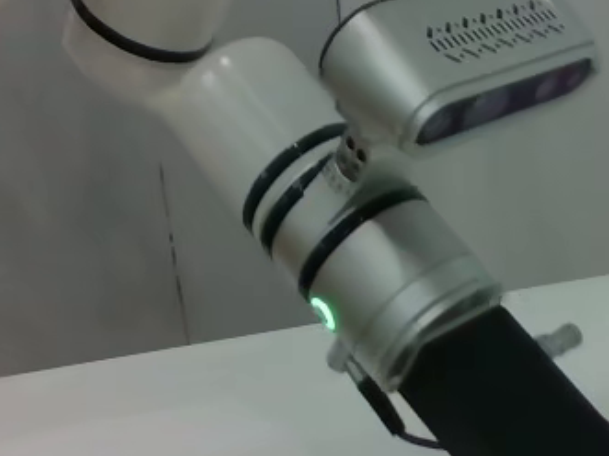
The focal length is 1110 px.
1. Any idea how far the spot at pixel column 321, row 155 is from the spot at pixel column 501, row 447?
[A] 0.128 meters [B] 0.075 meters [C] 0.219 meters
[A] 0.128 meters
2. Tell me the distance from the viewpoint to the spot at pixel column 80, row 260.
[A] 3.687 meters [B] 1.100 meters [C] 2.014 meters [D] 6.751 meters
[C] 2.014 meters
3. depth of the spot at pixel column 593, row 302
[A] 0.215 meters [B] 0.414 meters [C] 0.795 meters [D] 0.112 meters
[C] 0.795 meters
4. How far does the spot at pixel column 89, row 48 lie from the point of view of this shot?
[A] 0.747 meters [B] 0.448 meters [C] 0.269 meters
[B] 0.448 meters
